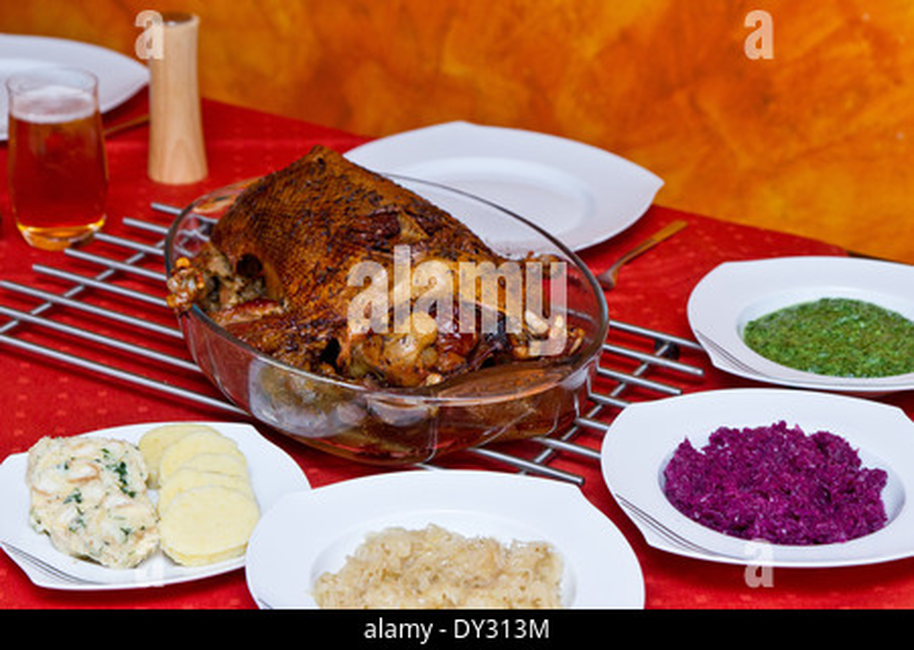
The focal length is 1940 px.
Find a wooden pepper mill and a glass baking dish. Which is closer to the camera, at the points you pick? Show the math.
Wooden pepper mill: pixel (175, 106), depth ≈ 192.7 cm
Glass baking dish: pixel (405, 409), depth ≈ 139.0 cm
Comparison: 139.0 < 192.7
Closer: glass baking dish
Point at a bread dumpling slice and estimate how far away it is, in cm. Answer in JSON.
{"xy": [208, 525], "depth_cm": 132.2}
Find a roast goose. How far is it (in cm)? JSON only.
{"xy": [315, 285], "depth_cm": 148.9}
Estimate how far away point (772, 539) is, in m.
1.352
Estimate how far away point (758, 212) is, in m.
2.195
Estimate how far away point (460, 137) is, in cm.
205.7
